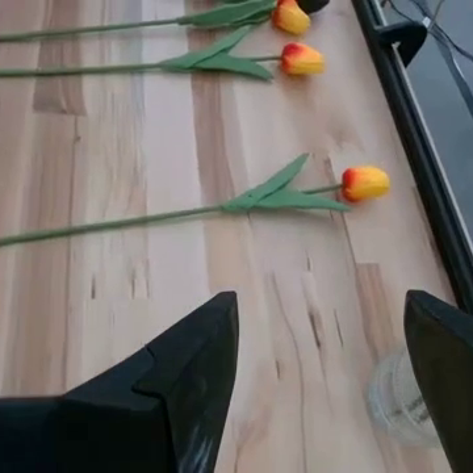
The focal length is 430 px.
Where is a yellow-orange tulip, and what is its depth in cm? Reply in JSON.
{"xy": [365, 183], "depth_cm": 38.7}
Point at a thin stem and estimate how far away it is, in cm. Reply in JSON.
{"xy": [47, 33], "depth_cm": 38.2}
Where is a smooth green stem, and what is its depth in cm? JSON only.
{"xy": [38, 235], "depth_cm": 29.9}
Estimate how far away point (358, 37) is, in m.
0.533
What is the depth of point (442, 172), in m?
0.438
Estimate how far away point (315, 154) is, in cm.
42.0
